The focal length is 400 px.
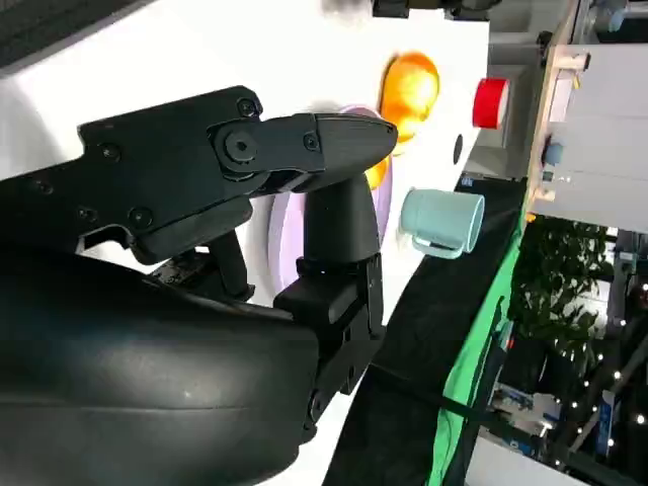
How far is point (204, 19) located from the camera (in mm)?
201

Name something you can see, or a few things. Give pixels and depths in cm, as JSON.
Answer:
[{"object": "plate", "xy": [286, 218], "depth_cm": 27.3}, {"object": "bread", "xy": [409, 92], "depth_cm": 39.5}, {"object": "mug", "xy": [441, 222], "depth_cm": 51.9}]

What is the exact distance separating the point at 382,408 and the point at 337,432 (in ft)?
1.190

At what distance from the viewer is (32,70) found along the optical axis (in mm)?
146

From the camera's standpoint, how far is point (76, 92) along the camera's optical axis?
160 millimetres

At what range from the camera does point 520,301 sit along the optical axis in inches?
153.92

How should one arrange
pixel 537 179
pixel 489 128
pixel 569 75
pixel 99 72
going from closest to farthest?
pixel 99 72, pixel 489 128, pixel 569 75, pixel 537 179

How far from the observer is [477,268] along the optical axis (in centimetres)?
101.9

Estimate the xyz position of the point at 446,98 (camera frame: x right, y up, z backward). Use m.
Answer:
(0.182, 0.222, -0.592)

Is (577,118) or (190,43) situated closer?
(190,43)

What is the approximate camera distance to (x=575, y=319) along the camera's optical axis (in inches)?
155.96

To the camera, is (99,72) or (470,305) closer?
(99,72)

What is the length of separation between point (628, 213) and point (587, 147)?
1.584 feet

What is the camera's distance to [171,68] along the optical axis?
0.194 metres

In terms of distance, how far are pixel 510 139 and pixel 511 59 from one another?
1.263ft

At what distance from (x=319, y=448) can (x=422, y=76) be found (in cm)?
44.4

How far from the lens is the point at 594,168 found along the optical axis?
206.0 centimetres

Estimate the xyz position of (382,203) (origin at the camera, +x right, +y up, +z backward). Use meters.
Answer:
(0.060, 0.045, -0.414)
